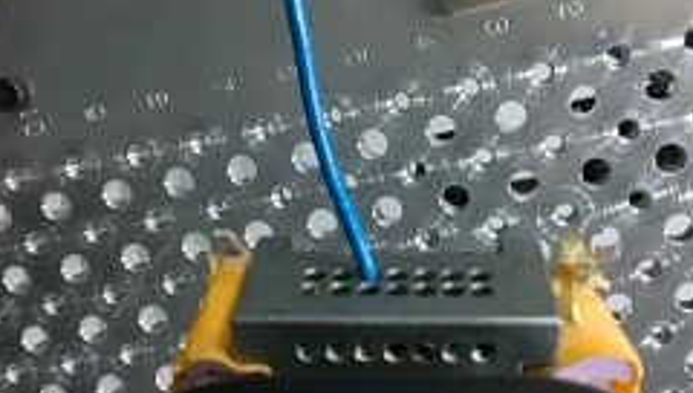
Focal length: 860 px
### Which is the far one, point (177, 180) or the dark grey rectangular connector at pixel (391, 301)?
point (177, 180)

### Which is the far one, point (662, 30) or the perforated metal desk at pixel (1, 301)?
the perforated metal desk at pixel (1, 301)

### Which is the far one, point (368, 319) or point (12, 353)?
point (12, 353)

### Which is the far one, point (99, 85) or point (368, 252)?
point (99, 85)

### What is the depth value of point (379, 73)?
roughly 24.5 cm

### Determine the distance from the dark grey rectangular connector at pixel (391, 301) to the perforated metal desk at pixel (1, 301).
roughly 20.3 cm

### How far is point (177, 180) away from point (368, 319)?
roughly 16.1 cm

